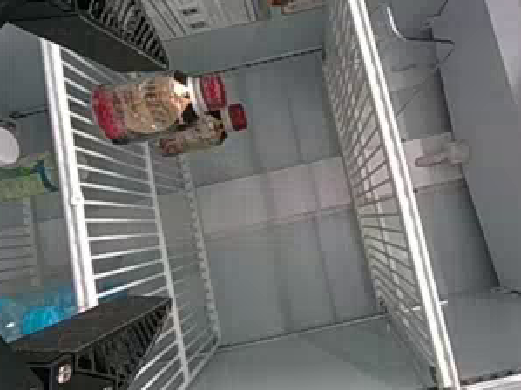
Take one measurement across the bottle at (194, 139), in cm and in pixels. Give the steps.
True size ≈ 12.8 cm
Opposite edges: (164, 156), (243, 112)
Size in pixels = sqrt((243 - 164)^2 + (156 - 112)^2) = 90 px
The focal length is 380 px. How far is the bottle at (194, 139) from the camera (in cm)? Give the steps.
Distance from the camera = focal length * true size / size in pixels = 380 * 12.8 / 90 = 54.0 cm
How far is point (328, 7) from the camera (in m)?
0.520
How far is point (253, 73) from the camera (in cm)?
68.5
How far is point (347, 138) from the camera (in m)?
0.618
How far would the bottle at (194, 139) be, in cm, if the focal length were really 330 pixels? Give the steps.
Distance from the camera = focal length * true size / size in pixels = 330 * 12.8 / 90 = 46.9 cm
